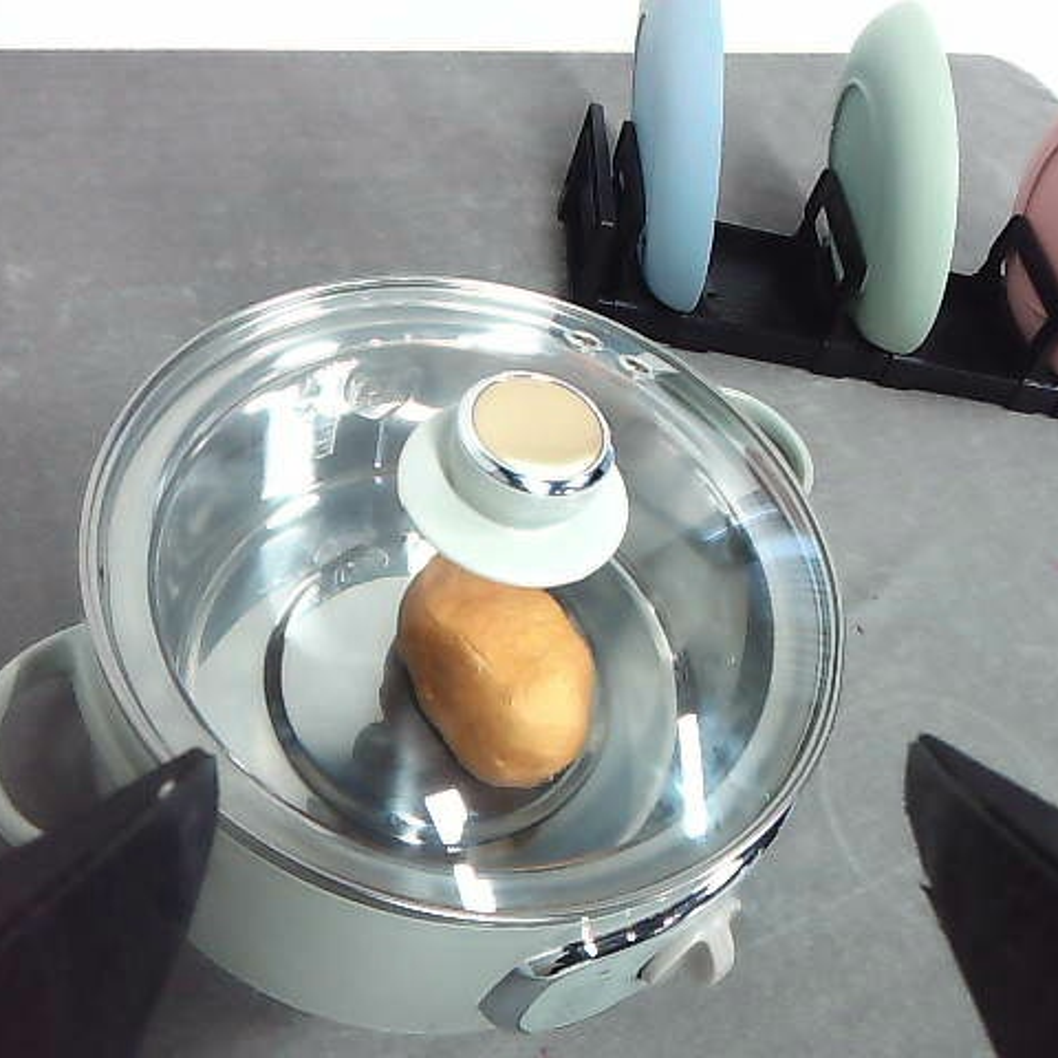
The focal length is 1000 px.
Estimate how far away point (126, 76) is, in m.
0.656
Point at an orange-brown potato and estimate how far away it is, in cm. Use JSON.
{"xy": [499, 673], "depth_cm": 34.7}
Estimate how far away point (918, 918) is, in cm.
44.6
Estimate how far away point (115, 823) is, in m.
0.103
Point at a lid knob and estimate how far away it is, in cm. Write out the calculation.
Location: (532, 452)
Endpoints: (457, 404), (590, 571)
Span in pixels = sqrt((590 - 457)^2 + (571 - 404)^2) = 213 px
True span: about 6.2 cm
Depth = focal length * true span / span in pixels = 1000 * 6.2 / 213 = 29.1 cm
